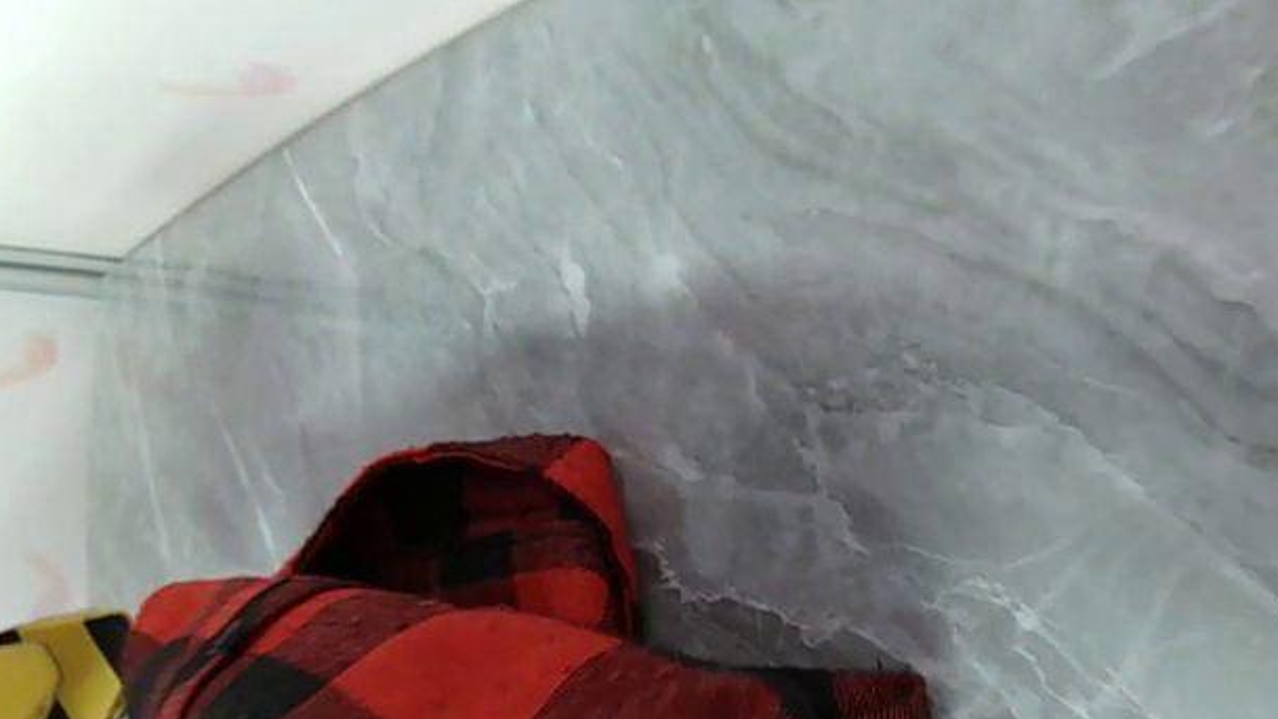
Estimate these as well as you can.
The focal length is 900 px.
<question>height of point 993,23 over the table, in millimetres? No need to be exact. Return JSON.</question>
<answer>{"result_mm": 0}</answer>
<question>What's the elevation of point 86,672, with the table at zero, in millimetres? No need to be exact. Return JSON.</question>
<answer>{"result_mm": 82}</answer>
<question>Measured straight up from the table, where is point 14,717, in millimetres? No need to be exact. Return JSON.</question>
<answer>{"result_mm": 122}</answer>
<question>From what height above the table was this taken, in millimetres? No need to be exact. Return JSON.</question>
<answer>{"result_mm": 156}</answer>
